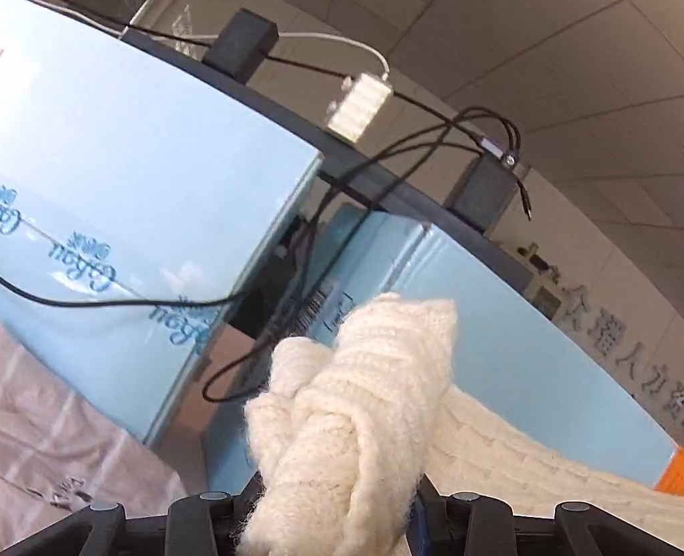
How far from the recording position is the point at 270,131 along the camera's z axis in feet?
1.011

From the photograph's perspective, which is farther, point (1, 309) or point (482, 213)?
point (482, 213)

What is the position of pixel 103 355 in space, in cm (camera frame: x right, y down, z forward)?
(-16.1, 4.8, 30.8)

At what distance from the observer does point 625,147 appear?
2834mm

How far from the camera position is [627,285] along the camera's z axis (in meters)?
4.326

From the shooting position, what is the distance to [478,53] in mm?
3027

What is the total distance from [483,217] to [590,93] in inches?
109.97

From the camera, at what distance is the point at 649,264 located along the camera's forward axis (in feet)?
13.425

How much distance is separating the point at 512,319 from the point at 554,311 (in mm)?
3885

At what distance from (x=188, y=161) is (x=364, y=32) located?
3884 millimetres

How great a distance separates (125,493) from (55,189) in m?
0.208

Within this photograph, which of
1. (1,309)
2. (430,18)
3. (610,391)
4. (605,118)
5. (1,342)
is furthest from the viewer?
(430,18)

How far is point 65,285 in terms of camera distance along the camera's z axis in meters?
0.304

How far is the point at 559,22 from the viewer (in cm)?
220.1

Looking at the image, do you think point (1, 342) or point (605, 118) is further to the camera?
point (605, 118)

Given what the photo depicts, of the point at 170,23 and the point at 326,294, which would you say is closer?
the point at 326,294

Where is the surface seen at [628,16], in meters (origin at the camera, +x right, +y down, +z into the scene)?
(1.288, -1.260, 1.805)

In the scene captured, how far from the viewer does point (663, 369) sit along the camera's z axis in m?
4.474

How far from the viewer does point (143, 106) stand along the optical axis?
0.300 meters

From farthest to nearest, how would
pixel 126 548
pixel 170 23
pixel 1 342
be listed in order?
pixel 170 23 → pixel 1 342 → pixel 126 548

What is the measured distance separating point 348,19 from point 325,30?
311 millimetres

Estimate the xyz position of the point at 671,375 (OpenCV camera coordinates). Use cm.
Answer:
(356.3, 92.4, 449.2)

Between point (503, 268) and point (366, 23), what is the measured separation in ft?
12.080
